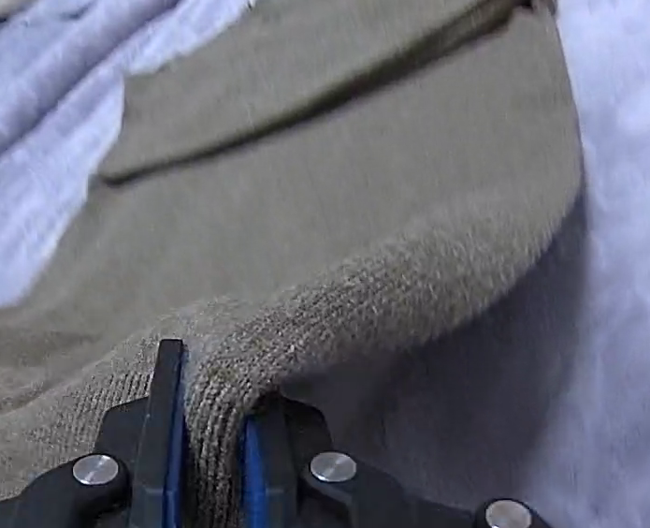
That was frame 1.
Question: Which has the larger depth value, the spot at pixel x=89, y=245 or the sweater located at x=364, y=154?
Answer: spot at pixel x=89, y=245

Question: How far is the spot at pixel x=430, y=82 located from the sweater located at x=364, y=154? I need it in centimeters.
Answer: 5.9

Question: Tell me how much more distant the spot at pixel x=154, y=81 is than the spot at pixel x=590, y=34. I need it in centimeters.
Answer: 27.3

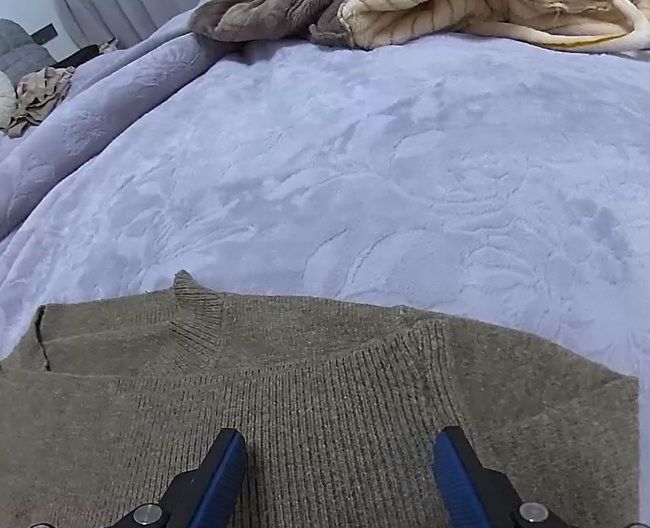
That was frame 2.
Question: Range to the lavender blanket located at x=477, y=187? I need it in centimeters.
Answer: 17.0

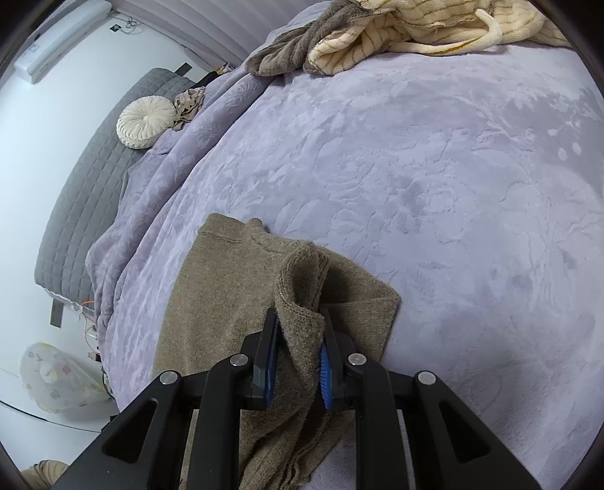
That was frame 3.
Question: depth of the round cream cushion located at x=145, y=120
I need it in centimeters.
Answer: 91.5

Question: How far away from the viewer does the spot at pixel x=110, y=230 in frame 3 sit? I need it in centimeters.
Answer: 69.9

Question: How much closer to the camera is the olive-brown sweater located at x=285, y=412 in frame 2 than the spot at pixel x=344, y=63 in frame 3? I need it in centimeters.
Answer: 12.3

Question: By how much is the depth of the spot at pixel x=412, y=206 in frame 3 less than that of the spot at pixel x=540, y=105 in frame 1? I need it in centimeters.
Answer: 10.7

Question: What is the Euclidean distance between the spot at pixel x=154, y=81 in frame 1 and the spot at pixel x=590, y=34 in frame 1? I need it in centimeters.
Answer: 41.7

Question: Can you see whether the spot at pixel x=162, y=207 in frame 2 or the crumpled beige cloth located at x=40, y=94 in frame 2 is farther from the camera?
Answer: crumpled beige cloth located at x=40, y=94 in frame 2

